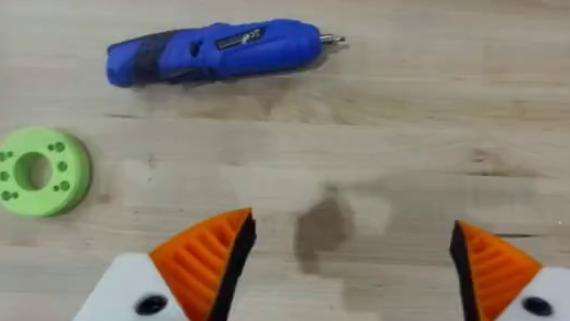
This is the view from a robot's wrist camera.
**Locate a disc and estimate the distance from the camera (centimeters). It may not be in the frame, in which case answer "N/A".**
(41,169), 40.4 cm

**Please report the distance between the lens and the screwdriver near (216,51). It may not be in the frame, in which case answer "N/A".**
36.9 cm.

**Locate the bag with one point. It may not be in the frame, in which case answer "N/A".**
N/A

